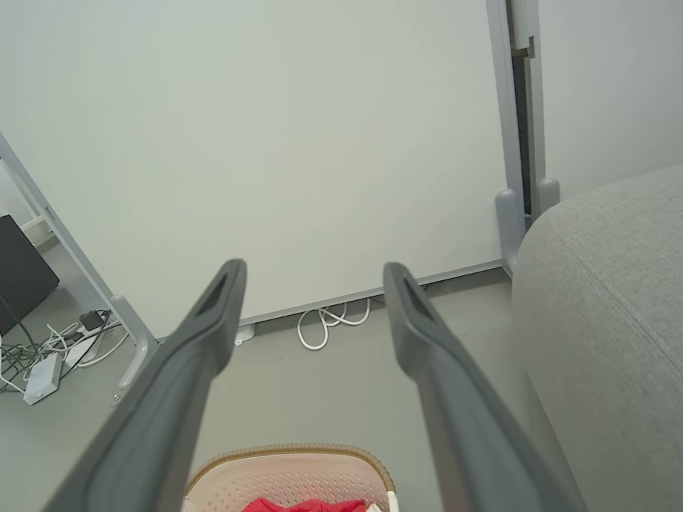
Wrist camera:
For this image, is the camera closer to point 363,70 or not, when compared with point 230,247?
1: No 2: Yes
2: Yes
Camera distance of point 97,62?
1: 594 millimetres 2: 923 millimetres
1: 594 millimetres
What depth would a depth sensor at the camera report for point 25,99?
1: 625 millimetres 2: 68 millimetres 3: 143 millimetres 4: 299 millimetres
1: 625 millimetres
